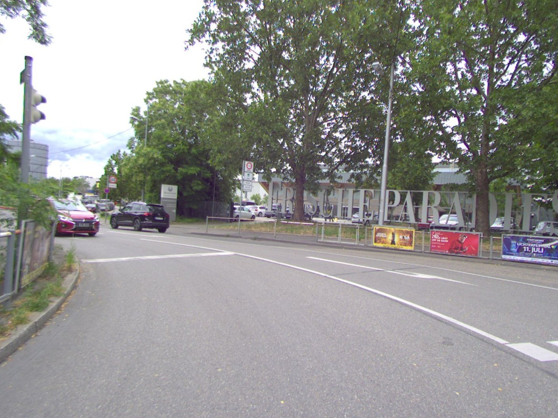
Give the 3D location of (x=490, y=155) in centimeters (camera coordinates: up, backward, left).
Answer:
(275, -2086, -1113)

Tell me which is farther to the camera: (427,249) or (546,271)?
(427,249)

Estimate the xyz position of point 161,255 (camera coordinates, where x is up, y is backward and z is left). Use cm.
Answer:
(-121, -1062, 315)

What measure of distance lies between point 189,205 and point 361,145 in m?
16.4

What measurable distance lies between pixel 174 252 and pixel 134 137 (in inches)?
1185

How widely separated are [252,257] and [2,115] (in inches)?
2222

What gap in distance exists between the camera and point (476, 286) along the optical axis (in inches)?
308

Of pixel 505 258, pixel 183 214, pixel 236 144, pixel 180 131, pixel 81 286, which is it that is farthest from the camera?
pixel 183 214

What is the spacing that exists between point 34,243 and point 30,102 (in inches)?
92.0

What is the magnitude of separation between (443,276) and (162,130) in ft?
96.8

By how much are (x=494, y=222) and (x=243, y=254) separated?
1680 centimetres

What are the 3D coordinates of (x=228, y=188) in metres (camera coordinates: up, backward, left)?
(1.94, -39.65, 5.03)

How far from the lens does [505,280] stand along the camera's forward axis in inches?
352

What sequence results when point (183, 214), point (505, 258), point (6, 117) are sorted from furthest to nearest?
point (6, 117)
point (183, 214)
point (505, 258)

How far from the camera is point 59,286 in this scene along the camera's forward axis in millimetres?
5943

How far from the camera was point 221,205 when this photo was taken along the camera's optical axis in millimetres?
39827

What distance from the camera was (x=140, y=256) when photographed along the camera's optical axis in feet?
34.2

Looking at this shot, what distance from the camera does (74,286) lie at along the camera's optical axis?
21.2 feet

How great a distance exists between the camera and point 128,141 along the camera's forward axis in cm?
3821

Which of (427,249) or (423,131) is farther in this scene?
(423,131)

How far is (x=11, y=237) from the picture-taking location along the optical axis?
479 centimetres

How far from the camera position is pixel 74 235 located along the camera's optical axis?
635 inches

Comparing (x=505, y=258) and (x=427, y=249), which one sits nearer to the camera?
(x=505, y=258)
